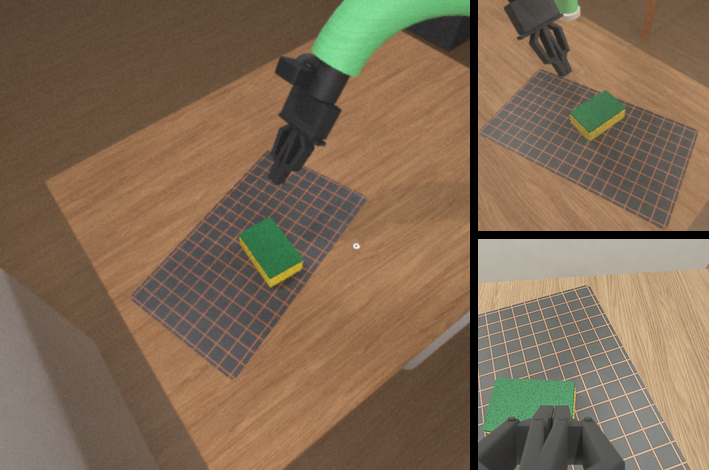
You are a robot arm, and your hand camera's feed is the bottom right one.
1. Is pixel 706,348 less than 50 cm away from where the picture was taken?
yes
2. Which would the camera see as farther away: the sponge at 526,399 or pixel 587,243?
That would be pixel 587,243.
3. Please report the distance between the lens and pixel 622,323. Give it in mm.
399 mm.
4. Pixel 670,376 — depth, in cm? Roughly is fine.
Depth: 35 cm.
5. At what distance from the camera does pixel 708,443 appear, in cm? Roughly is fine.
The camera is 30 cm from pixel 708,443.
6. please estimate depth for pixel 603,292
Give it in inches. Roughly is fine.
Around 17 in.
